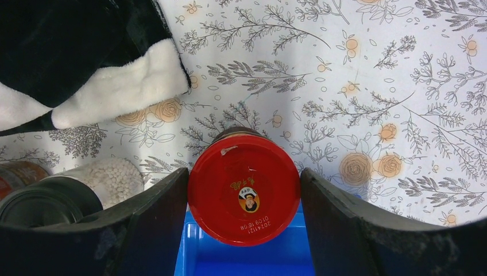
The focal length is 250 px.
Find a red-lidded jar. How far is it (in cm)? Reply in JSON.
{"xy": [244, 192], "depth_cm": 13.9}
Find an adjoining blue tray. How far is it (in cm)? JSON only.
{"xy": [279, 258], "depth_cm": 28.8}
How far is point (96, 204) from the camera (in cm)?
18.0
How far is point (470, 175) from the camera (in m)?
0.291
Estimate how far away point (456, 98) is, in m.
0.281
